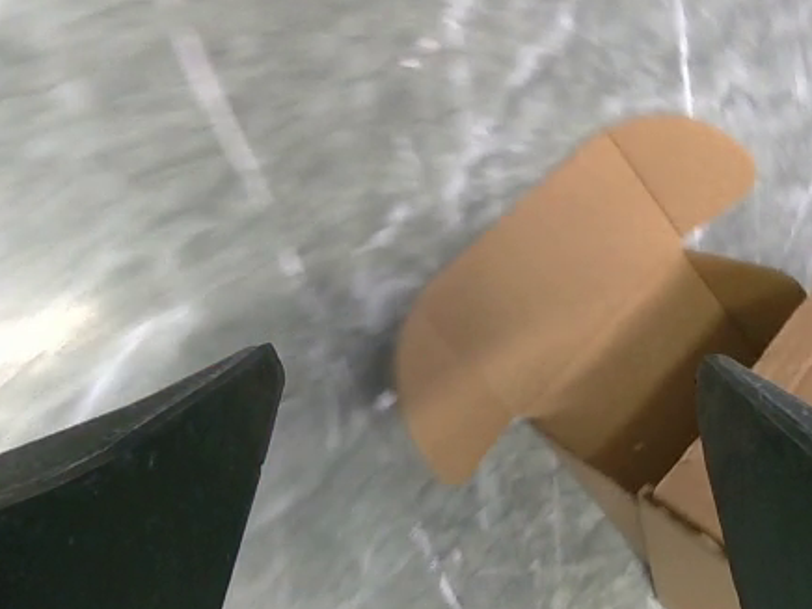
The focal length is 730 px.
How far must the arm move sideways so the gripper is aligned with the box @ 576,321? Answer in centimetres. right: 2.9 cm
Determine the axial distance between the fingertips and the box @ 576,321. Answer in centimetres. 8.8 cm
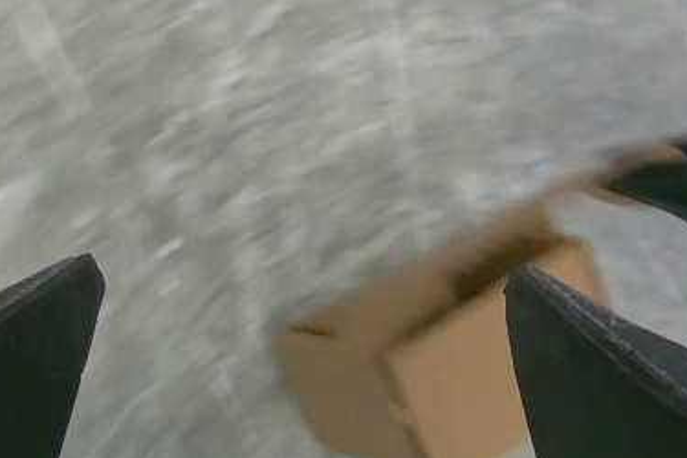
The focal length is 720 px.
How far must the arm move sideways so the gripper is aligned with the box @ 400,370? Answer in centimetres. right: 3.2 cm
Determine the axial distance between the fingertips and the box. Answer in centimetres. 3.4 cm
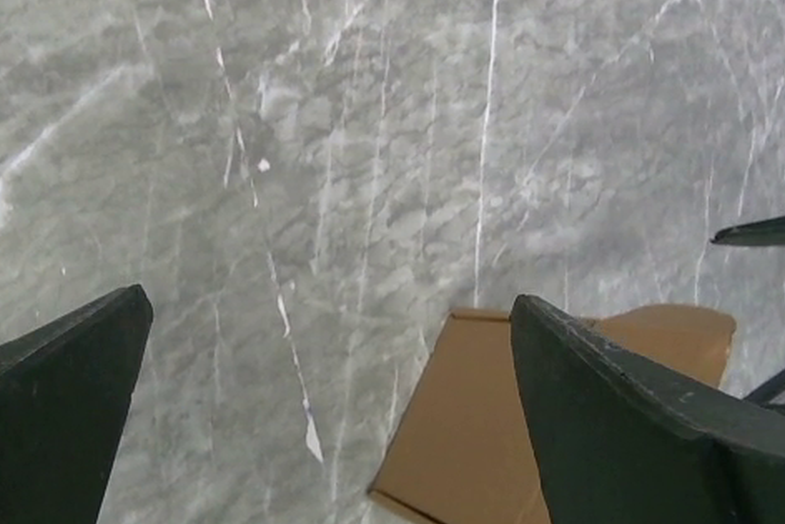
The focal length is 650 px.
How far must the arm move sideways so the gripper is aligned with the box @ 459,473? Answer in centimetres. right: 5.6 cm
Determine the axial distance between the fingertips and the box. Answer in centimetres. 2.5 cm
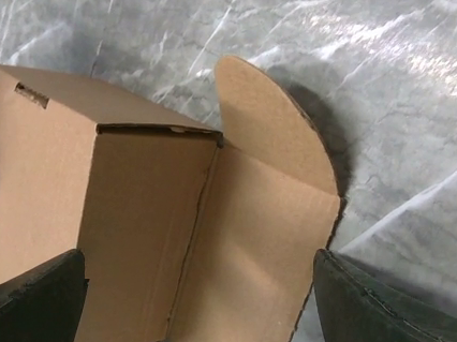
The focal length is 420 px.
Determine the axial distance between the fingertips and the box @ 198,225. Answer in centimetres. 3.1 cm
